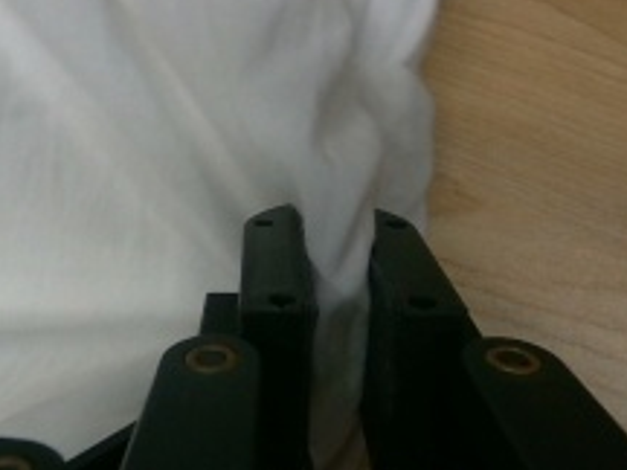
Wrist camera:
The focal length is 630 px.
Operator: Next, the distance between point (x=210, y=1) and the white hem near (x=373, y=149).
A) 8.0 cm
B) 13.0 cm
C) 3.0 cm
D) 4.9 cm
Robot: D
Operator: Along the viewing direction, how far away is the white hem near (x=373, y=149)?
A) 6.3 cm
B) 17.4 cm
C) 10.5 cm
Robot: C
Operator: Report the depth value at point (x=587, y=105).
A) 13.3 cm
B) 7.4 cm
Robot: A
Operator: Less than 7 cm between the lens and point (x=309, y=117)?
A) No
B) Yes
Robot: A
